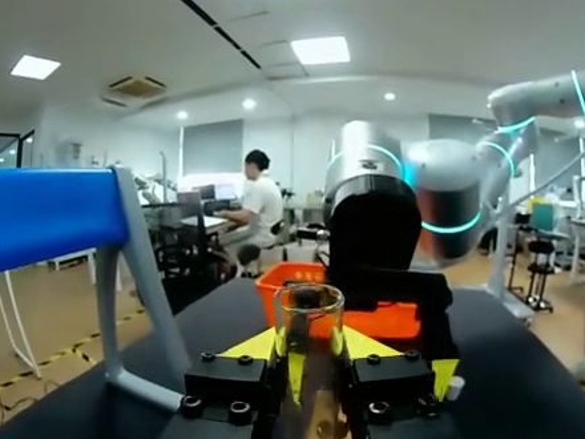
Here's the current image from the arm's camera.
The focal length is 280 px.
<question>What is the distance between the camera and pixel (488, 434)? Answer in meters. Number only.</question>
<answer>0.176</answer>
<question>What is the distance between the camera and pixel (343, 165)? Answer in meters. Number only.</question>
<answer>0.299</answer>
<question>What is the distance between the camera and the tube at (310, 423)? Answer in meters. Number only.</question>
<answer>0.094</answer>
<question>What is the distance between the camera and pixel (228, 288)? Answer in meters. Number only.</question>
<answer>0.684</answer>
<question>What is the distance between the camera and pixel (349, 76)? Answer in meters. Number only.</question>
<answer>3.450</answer>
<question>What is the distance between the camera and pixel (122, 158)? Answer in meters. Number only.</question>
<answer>4.563</answer>
